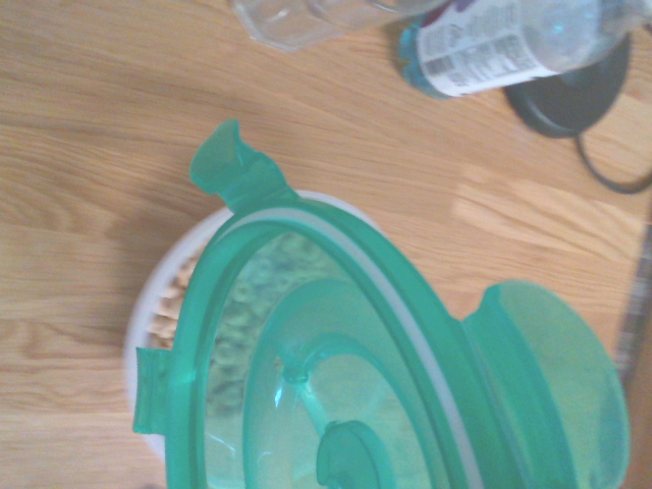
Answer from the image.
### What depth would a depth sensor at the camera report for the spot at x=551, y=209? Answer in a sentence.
In camera coordinates, the spot at x=551, y=209 has a depth of 20.0 inches.

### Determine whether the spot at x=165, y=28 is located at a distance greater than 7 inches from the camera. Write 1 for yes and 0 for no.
1

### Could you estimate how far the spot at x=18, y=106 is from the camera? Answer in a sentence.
In this image, the depth of the spot at x=18, y=106 is roughly 12.4 inches.

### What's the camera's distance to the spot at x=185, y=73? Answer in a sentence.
The distance from the camera to the spot at x=185, y=73 is 13.9 inches.

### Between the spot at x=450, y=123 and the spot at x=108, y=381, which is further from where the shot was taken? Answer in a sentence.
Between the spot at x=108, y=381 and the spot at x=450, y=123, the greater distance from the camera belongs to the spot at x=450, y=123.

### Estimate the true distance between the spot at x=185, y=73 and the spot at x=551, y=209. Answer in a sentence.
The estimated distance from the spot at x=551, y=209 to the spot at x=185, y=73 is 12.3 inches.

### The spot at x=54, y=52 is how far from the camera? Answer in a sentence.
The spot at x=54, y=52 is at a depth of 12.6 inches.

